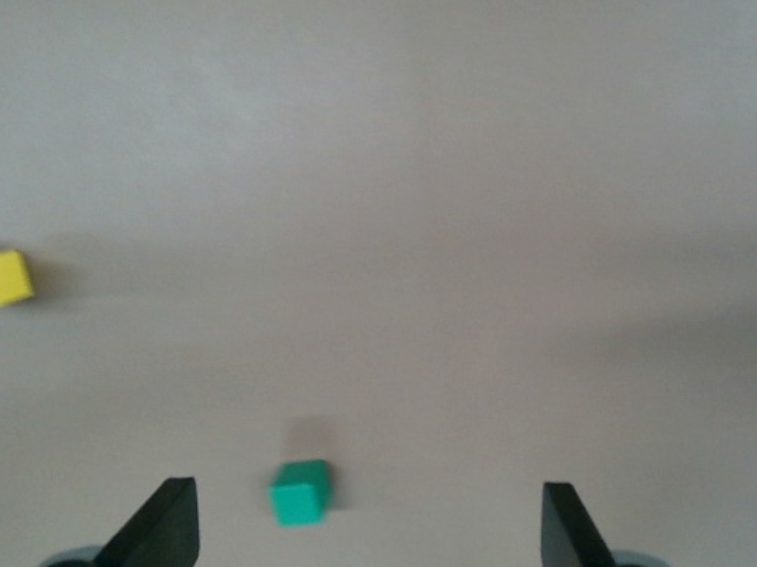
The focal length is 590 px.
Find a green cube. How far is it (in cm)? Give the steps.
Pixel: (301, 484)
Edge pixels: (299, 461), (299, 525)
Apparent size = 525 - 461 = 64 px
True size ≈ 6.5 cm
Depth = focal length * true size / apparent size = 590 * 6.5 / 64 = 59.9 cm
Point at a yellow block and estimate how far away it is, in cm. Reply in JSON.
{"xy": [2, 284], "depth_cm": 60.0}
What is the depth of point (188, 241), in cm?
60.4
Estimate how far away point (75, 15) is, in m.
0.560
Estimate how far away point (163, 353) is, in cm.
63.7
